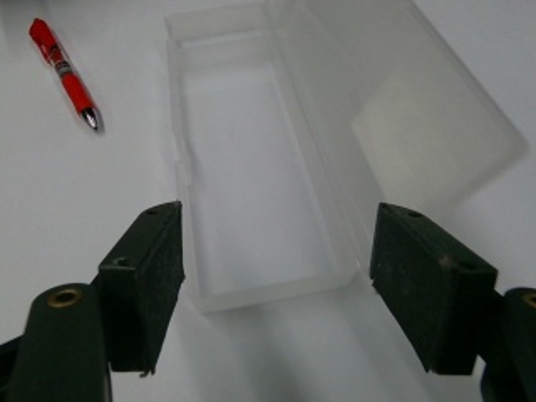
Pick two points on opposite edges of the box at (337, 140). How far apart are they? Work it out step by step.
Actual size ≈ 18.8 cm
Endpoints: (177, 164), (504, 117)
Size in pixels = √((504 − 177)² + (164 − 117)²) = 330 px
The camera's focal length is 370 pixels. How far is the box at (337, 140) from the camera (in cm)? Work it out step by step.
Distance from the camera = focal length × actual size / size in pixels = 370 × 18.8 / 330 = 21.1 cm
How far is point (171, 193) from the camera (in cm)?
19.5
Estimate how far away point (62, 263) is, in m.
0.177
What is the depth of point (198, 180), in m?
0.198
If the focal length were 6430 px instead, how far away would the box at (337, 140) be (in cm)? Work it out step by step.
Distance from the camera = focal length × actual size / size in pixels = 6430 × 18.8 / 330 = 366.3 cm
